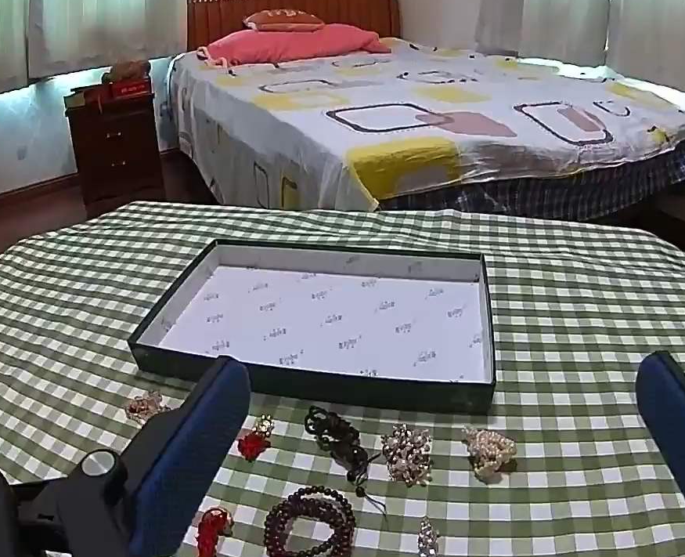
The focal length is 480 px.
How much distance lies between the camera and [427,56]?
209.3 cm

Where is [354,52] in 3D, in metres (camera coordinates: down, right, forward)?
(-1.160, 0.027, 2.290)

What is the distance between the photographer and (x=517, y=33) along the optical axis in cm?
191.9

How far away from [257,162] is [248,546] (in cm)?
94.8

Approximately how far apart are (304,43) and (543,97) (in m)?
1.355

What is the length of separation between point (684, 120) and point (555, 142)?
694 mm

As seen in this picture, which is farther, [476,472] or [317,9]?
[317,9]

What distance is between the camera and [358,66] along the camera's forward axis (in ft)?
5.803

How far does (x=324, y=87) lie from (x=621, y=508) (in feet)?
4.302

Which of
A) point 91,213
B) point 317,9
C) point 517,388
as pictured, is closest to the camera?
point 517,388

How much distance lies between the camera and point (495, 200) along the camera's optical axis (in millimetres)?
905

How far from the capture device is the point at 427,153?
79.3 cm

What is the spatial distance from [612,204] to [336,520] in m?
1.172

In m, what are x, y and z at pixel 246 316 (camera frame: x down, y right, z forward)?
(0.042, -0.103, 0.506)

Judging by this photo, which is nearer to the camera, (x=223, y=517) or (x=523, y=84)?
(x=223, y=517)

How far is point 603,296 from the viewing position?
491mm

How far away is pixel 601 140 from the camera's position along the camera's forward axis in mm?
1049

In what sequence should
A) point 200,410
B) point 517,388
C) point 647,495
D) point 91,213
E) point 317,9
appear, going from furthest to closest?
point 317,9, point 91,213, point 517,388, point 647,495, point 200,410

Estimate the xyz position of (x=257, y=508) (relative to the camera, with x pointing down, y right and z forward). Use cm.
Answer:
(16.2, -6.6, 31.1)

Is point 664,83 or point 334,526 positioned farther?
point 664,83

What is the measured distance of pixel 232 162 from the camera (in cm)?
133.2

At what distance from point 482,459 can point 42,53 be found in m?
2.584

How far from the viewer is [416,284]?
541 millimetres
